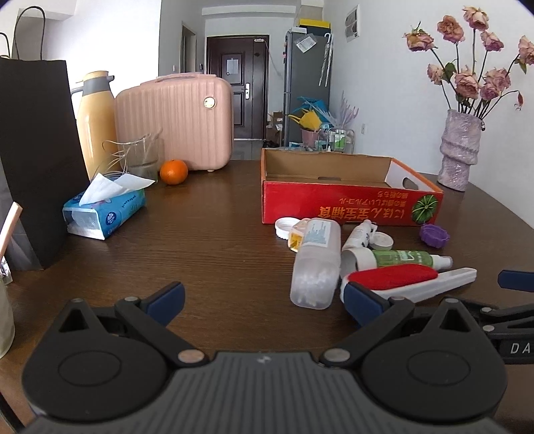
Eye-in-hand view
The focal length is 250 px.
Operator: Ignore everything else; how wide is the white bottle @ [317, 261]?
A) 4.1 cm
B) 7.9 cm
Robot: A) 4.1 cm
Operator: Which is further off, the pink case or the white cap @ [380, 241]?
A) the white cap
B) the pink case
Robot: B) the pink case
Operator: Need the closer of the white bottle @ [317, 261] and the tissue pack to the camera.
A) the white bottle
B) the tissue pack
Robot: A) the white bottle
